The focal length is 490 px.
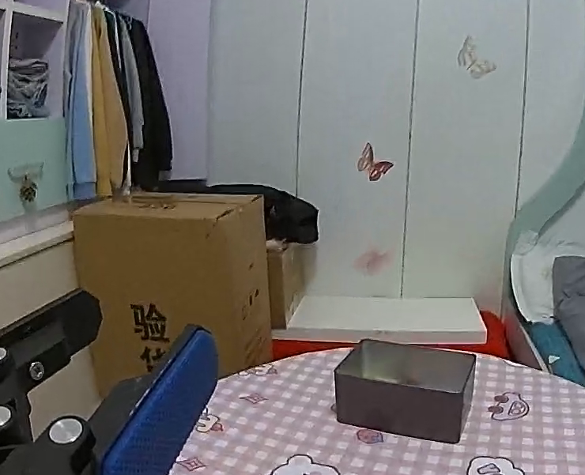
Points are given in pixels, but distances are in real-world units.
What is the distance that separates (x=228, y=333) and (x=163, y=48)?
1.082 meters

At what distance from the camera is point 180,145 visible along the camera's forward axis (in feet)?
5.654

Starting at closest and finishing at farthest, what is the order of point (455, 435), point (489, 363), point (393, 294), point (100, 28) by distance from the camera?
1. point (455, 435)
2. point (489, 363)
3. point (100, 28)
4. point (393, 294)

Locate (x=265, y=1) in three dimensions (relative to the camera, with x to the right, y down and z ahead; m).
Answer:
(-0.131, -0.839, 1.629)

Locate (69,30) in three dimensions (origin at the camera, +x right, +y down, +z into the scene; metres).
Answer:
(-0.679, -0.563, 1.228)

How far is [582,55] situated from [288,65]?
1.061 metres

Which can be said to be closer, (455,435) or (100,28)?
(455,435)

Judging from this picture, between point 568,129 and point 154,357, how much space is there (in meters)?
1.512

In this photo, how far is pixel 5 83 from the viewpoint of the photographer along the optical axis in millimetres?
1023

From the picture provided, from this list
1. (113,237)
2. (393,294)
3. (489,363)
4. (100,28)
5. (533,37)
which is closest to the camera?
(489,363)

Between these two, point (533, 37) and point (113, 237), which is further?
point (533, 37)

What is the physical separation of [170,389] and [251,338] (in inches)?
46.78

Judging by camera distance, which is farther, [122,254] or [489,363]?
[122,254]

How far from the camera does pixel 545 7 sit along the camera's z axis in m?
1.407

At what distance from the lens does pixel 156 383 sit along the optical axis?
0.095 m

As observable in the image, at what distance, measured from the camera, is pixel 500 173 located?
1.582m

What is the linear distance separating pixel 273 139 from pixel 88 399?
1074 millimetres

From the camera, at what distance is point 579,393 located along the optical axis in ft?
1.702

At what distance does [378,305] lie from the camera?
1.696 metres

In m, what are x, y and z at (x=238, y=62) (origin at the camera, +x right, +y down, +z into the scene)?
(-0.216, -0.626, 1.698)

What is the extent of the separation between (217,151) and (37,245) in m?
0.856

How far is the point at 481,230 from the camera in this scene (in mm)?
1645

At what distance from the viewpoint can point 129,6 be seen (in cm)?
165.0
